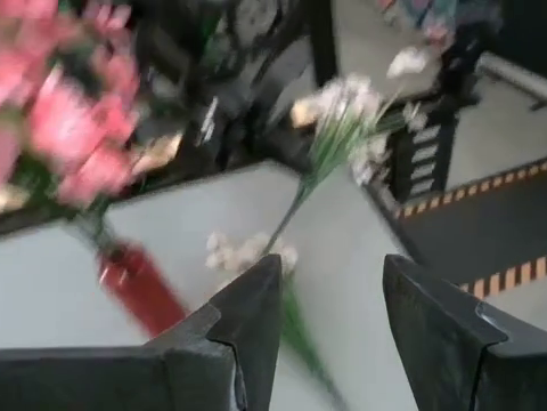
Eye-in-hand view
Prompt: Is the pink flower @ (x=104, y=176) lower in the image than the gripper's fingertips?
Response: no

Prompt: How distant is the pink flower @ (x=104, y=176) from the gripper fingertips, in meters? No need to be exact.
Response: 0.13

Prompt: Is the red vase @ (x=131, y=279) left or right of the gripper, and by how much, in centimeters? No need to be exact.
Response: left by 17

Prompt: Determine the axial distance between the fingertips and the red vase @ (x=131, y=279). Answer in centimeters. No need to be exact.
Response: 21

